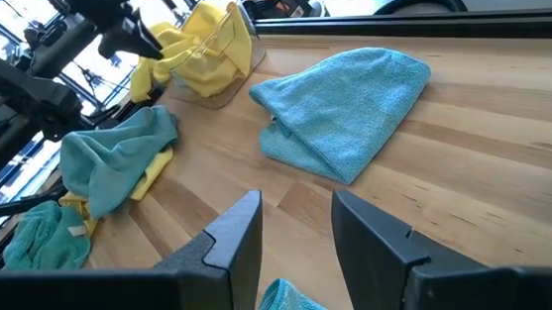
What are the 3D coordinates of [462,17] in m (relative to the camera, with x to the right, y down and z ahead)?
(0.215, -0.159, 0.367)

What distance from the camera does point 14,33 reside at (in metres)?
2.87

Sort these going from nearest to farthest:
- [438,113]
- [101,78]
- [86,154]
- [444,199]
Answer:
1. [444,199]
2. [438,113]
3. [86,154]
4. [101,78]

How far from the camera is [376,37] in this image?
0.45 meters

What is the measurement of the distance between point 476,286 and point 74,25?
135.2 centimetres

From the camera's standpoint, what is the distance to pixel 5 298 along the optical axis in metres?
0.04

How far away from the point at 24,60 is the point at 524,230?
1.31 meters

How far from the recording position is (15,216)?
27.62 inches

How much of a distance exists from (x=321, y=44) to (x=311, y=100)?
149 millimetres

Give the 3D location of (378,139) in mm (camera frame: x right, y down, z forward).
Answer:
(104, -16, 330)

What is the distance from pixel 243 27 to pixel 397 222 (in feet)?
1.63

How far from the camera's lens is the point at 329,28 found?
504 mm

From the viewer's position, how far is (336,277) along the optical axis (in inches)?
11.17

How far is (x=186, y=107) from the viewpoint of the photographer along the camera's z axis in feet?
2.02

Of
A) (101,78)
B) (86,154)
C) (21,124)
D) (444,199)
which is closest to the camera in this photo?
(444,199)

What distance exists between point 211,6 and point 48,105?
0.35m

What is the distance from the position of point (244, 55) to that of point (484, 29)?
1.109 ft

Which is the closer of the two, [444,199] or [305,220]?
[444,199]

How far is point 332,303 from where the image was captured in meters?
0.27

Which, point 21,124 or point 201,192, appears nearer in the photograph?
point 201,192

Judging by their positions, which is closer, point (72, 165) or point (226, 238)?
point (226, 238)

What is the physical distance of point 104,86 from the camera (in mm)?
3495

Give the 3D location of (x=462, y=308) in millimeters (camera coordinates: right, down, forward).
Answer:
(26, 22, 46)
